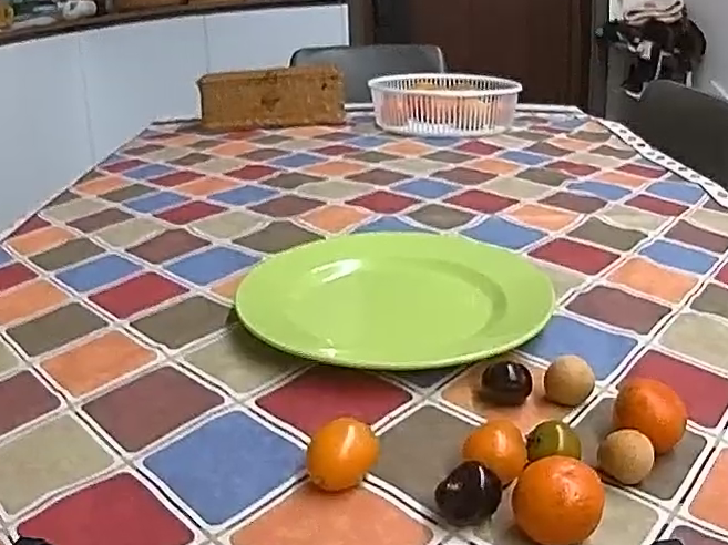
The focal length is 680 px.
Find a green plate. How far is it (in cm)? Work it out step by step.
Location: (358, 300)
Opposite edges: (236, 301), (553, 301)
Size in pixels = 553 − 236 = 317 px
Actual size ≈ 21.7 cm
Distance from the camera = focal length × actual size / size in pixels = 680 × 21.7 / 317 = 46.5 cm
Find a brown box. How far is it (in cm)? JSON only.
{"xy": [259, 95], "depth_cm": 112.3}
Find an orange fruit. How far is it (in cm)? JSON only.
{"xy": [555, 500], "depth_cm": 26.6}
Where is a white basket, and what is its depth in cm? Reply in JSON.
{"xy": [420, 105], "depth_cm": 100.8}
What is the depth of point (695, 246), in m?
0.60
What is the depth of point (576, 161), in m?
0.89
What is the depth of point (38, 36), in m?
1.69
